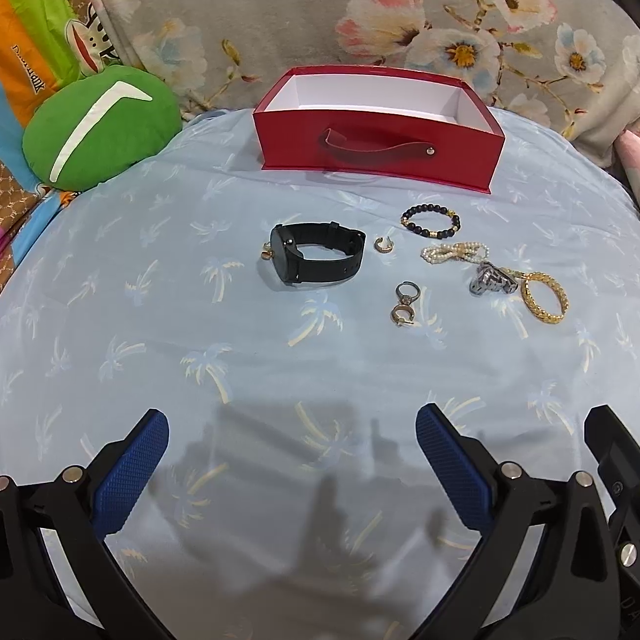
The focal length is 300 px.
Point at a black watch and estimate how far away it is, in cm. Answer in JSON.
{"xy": [293, 267], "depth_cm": 23.6}
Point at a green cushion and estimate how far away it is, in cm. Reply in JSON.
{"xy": [74, 145], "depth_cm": 40.9}
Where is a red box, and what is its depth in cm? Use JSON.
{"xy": [405, 123], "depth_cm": 28.4}
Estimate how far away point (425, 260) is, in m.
0.259
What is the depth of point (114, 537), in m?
0.146
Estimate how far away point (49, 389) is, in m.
0.220
